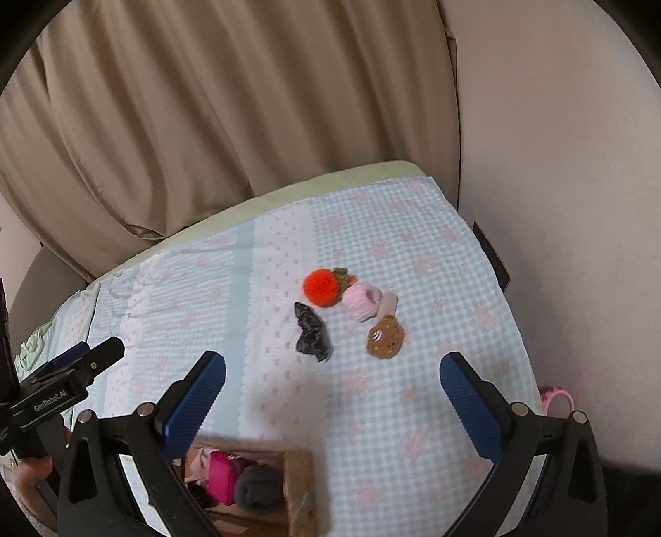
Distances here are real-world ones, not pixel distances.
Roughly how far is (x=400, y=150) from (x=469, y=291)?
58.0cm

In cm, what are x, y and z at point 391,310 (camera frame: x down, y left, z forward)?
(5.3, -10.7, 42.5)

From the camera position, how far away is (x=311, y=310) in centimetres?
47.3

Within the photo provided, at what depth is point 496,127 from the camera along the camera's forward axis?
0.462 metres

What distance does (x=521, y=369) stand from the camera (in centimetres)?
29.7

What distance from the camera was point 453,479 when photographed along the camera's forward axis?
0.244 meters

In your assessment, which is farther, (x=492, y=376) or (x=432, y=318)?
(x=432, y=318)

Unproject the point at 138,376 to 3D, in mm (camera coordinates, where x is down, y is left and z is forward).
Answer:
(266, 519, 515)

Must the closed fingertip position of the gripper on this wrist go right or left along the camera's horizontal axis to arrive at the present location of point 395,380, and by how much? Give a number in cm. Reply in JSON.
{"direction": "right", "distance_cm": 10.5}

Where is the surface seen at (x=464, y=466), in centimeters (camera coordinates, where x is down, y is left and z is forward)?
(26.7, -19.4, 25.1)

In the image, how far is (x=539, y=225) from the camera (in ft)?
1.365

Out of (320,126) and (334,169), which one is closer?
(320,126)

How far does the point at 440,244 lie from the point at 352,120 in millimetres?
500

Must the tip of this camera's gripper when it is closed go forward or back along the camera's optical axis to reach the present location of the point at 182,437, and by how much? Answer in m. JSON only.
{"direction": "back", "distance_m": 0.066}

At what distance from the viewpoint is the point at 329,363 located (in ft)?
1.372

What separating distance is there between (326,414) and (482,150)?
777 millimetres

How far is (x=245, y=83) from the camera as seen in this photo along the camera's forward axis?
0.550 m

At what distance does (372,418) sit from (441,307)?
0.219m

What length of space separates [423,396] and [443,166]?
73.2 cm

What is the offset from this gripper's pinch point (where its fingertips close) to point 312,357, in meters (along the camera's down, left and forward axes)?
(0.101, 0.029, 0.305)

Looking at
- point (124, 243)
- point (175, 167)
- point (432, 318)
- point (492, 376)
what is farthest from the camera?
point (124, 243)

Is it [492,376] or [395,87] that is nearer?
[492,376]

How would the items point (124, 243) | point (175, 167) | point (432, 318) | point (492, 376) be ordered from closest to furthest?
point (492, 376), point (432, 318), point (175, 167), point (124, 243)

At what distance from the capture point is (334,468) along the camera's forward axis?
0.310 meters

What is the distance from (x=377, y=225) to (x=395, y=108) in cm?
42.9

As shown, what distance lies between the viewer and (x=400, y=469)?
0.924ft

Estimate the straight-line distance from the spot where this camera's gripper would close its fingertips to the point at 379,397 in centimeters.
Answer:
28.3
